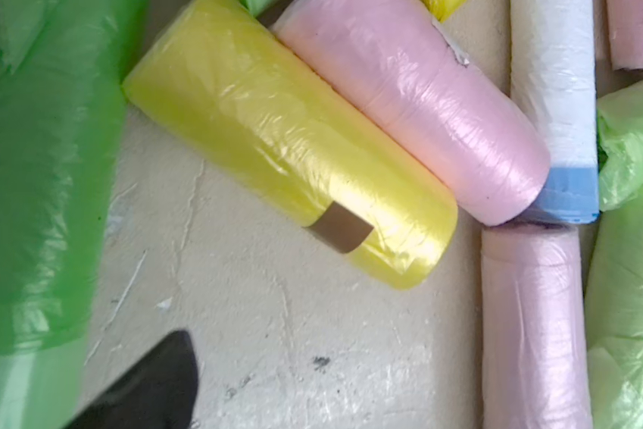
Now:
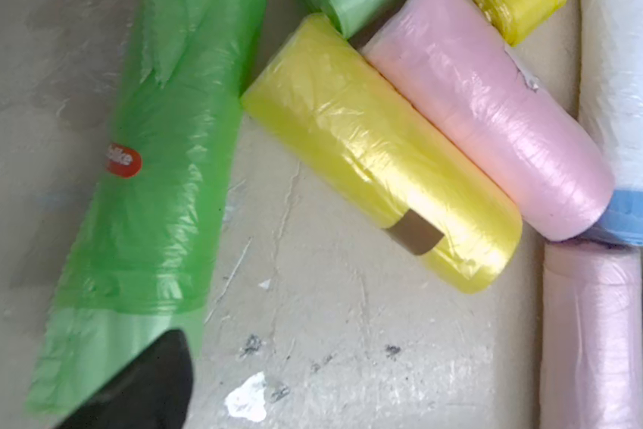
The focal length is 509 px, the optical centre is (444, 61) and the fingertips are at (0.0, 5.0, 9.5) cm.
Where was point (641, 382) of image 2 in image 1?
[584, 363]
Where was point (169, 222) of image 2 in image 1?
[28, 238]
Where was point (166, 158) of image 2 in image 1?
[22, 160]
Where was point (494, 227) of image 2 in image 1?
[427, 215]
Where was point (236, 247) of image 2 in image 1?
[127, 263]
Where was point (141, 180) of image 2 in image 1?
out of view
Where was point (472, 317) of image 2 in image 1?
[407, 315]
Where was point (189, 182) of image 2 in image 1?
[55, 187]
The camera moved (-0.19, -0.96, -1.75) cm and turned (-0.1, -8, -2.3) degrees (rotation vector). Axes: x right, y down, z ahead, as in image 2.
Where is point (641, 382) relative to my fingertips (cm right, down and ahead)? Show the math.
Same point in image 1: (584, 363)
Lens distortion: small, but non-square pixels can throw off triangulation
Depth ≈ 24.1 cm
Right of the camera ≈ 9.4 cm
Down from the camera ≈ 14.3 cm
From the fingertips = (right, down, depth) - fingertips = (9.4, 14.3, 24.1) - (0.0, 5.0, 9.5) = (9.4, 9.3, 14.6) cm
Is that point where the fingertips would close? no
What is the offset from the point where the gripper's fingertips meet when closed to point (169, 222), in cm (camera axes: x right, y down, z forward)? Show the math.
Same point in image 1: (28, 238)
Lens distortion: small
Corrected for the turn = (28, 238) rotated by (0.1, 8, 2.3) degrees = (129, 206)
Shift in x = 129 - 169 = -40 px
Pixels from centre = 129 - 444 = -315 px
Depth = (focal length × move right - pixels from centre × move ahead) / shift = (509 × (-0.19) - (-315) × (-1.75)) / (-40) = (-96.71 - 551.25) / (-40) = -647.96 / (-40) = 16.2 cm
Right of the camera ≈ -8.8 cm
Down from the camera ≈ 4.8 cm
From the fingertips = (right, down, depth) - fingertips = (-8.8, 4.8, 16.2) - (0.0, 5.0, 9.5) = (-8.8, -0.2, 6.7) cm
Is that point where the fingertips would close? no
